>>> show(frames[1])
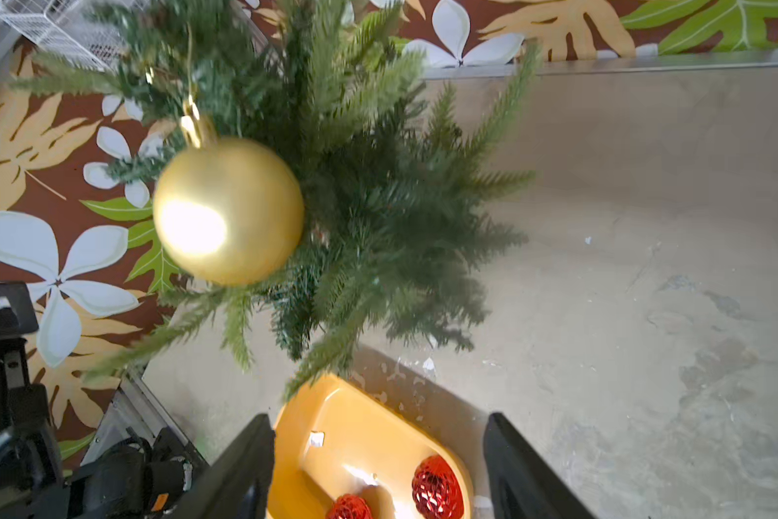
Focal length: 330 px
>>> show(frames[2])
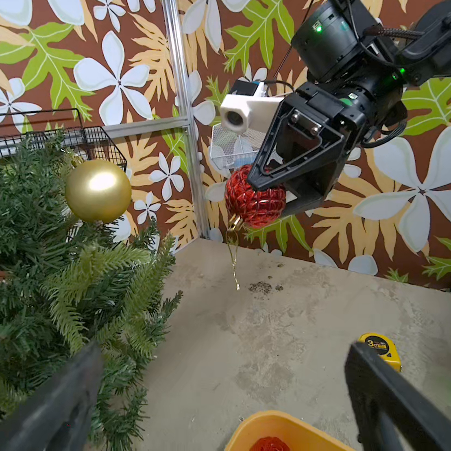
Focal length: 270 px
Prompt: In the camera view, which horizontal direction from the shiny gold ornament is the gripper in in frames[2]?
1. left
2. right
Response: 2

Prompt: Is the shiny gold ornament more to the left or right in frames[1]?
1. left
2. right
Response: 1

